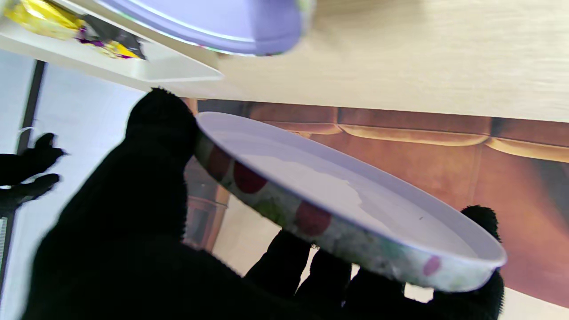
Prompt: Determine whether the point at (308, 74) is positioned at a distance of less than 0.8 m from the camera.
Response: yes

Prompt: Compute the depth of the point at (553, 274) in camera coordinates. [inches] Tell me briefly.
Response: Measured from the camera, the point at (553, 274) is 17.9 in away.

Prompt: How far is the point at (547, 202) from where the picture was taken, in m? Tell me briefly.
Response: The range from the camera to the point at (547, 202) is 0.468 m.

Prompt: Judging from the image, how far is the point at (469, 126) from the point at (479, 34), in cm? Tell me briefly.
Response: The Euclidean distance from the point at (469, 126) to the point at (479, 34) measures 41.3 cm.

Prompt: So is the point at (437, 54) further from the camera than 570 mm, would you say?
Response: no

